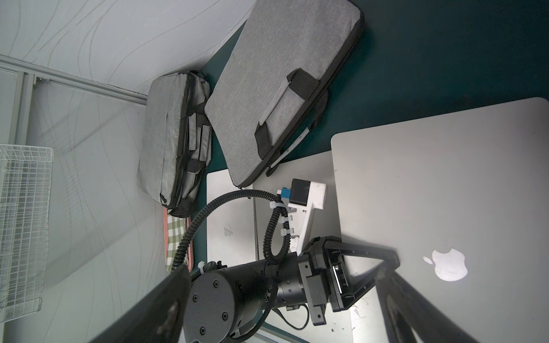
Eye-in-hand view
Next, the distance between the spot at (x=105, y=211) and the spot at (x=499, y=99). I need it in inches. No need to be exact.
39 inches

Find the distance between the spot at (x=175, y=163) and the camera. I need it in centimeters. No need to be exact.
57 centimeters

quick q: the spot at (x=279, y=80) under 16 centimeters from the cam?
no

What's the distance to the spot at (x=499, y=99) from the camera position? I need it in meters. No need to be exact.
0.22 meters

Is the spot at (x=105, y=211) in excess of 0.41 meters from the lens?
yes

